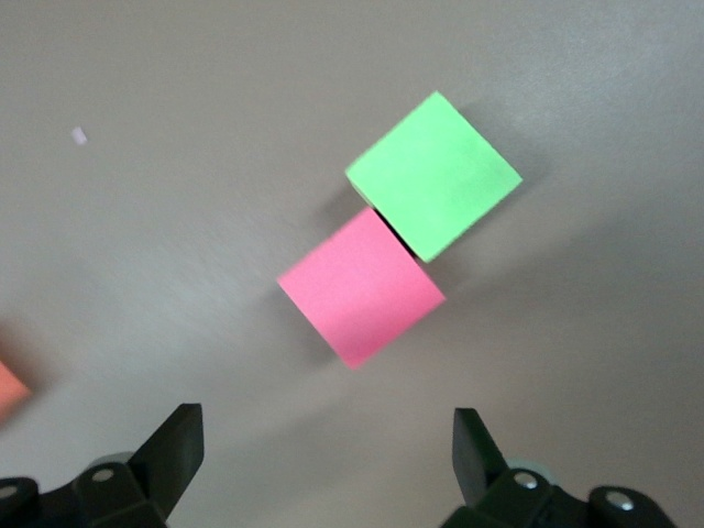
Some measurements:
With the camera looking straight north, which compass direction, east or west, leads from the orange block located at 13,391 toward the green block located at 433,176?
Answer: east
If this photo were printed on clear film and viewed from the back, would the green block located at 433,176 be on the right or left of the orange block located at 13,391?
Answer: left
